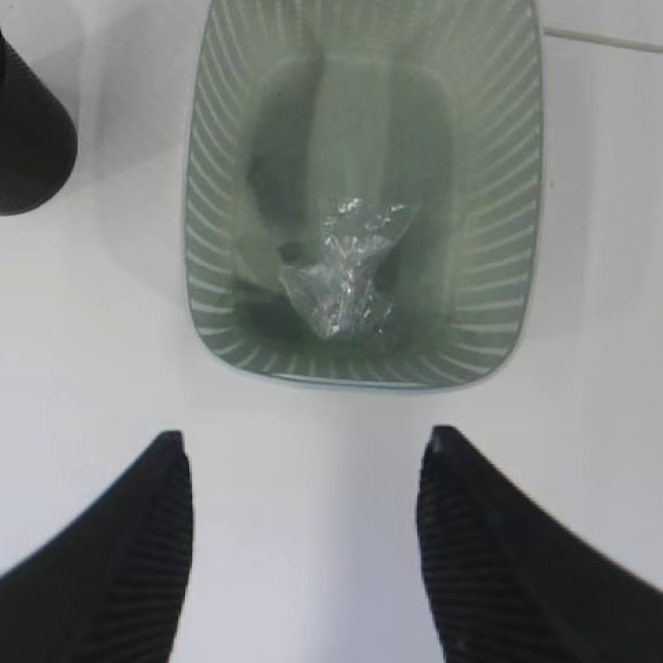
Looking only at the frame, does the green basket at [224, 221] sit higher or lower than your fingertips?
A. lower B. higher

B

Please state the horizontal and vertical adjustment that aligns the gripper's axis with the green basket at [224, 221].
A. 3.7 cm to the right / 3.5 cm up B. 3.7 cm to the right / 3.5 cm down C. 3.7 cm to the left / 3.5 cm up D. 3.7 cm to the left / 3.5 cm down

D

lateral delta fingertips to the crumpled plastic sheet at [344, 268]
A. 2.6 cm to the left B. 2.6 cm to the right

B

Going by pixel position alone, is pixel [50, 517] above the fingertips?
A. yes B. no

B

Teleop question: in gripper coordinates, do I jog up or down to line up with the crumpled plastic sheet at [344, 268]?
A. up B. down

B

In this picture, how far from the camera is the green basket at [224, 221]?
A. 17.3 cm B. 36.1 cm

B

